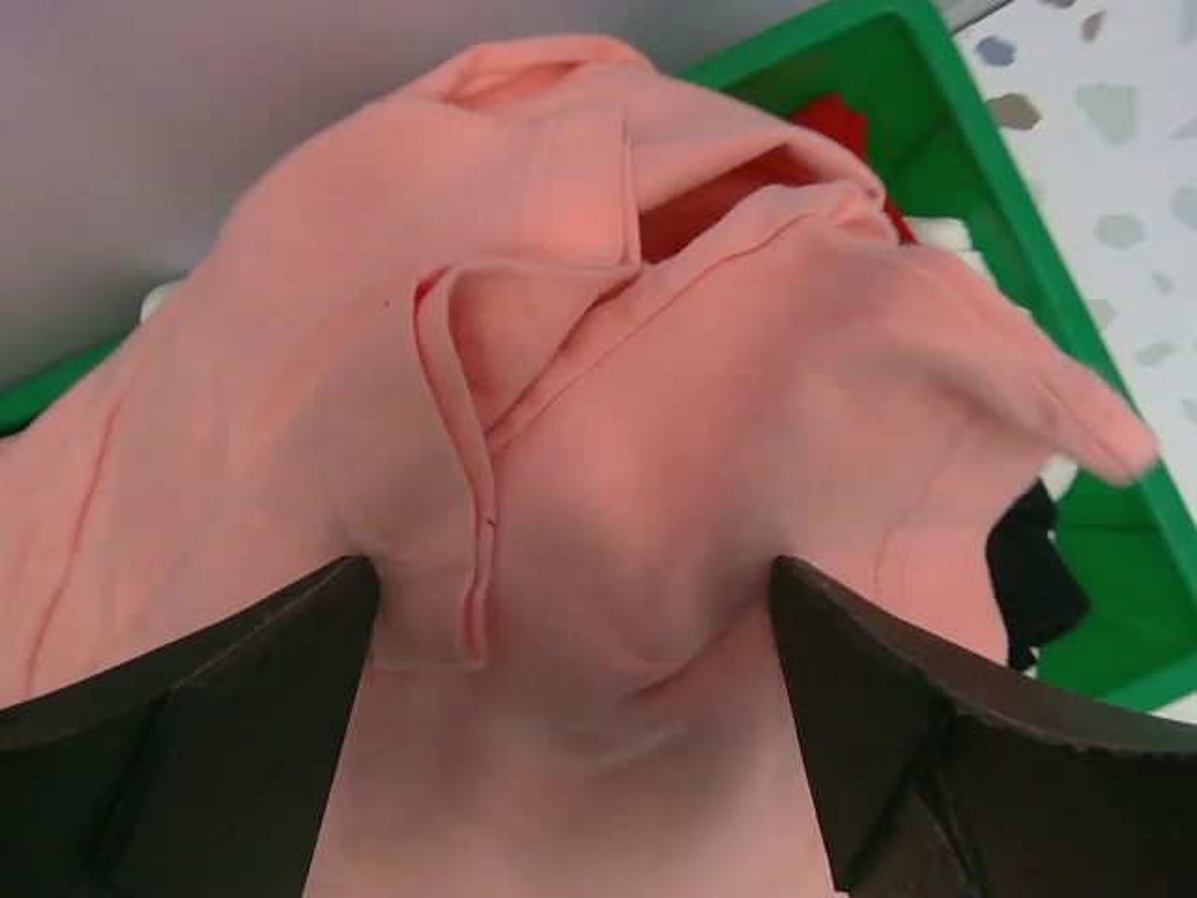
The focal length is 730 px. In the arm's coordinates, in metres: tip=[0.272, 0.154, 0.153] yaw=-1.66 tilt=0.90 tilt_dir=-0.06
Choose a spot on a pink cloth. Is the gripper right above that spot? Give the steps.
Pink cloth: pixel (571, 337)
Going straight down, the gripper lands at: (570, 575)
Offset right in the picture ≈ 0.001 m
Offset up in the picture ≈ 0.046 m
Picture right, in the arm's axes = (cos(yaw), sin(yaw)) = (cos(-1.66), sin(-1.66)) = (-0.089, -0.996)
Picture up, in the arm's axes = (-sin(yaw), cos(yaw)) = (0.996, -0.089)
Move = offset right × picture right + offset up × picture up = 0.001 × (-0.089, -0.996) + 0.046 × (0.996, -0.089) = (0.046, -0.005) m
Goal = tip + move = (0.272, 0.154) + (0.046, -0.005) = (0.318, 0.149) m
Distance to move = √(0.046² + (-0.005)²) = 0.046 m
Lined up (within 0.02 m)? 0.046 ≥ 0.02, so no
